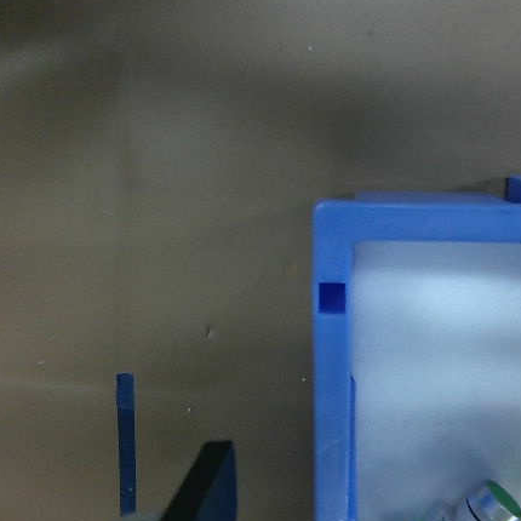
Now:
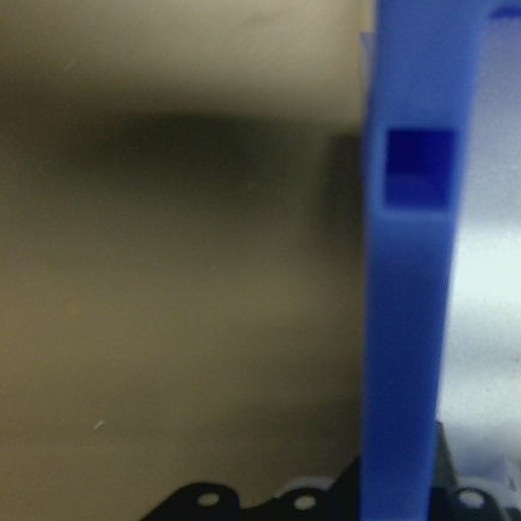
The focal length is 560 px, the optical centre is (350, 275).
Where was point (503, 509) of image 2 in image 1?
on the gripper
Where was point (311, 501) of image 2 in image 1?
on the gripper
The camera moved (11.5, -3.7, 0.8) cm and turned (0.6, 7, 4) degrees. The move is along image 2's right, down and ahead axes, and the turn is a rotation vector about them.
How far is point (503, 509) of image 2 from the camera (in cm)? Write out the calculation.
In image 1: it moves with the camera, so can't triangulate
Depth by eye ≈ 11.0 cm
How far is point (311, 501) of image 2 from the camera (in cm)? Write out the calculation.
In image 1: it moves with the camera, so can't triangulate
Depth by eye ≈ 11.4 cm
